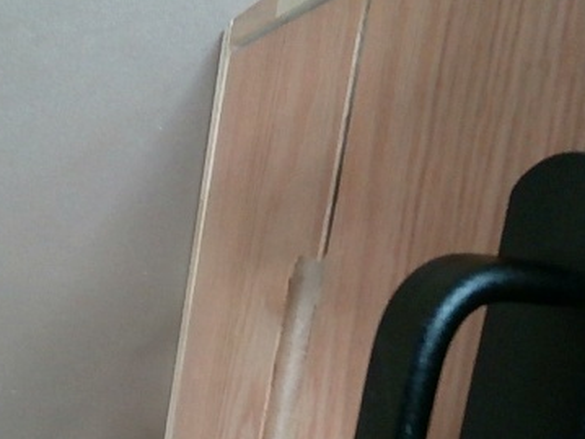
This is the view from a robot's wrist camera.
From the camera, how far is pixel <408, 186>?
17.4 cm.
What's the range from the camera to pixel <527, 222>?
12.9 cm.
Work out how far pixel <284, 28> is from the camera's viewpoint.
27.3 cm.
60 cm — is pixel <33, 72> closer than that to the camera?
Yes.
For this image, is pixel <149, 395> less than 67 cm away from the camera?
Yes.
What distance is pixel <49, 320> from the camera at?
33.0 cm.
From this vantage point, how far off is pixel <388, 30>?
19.6 cm.
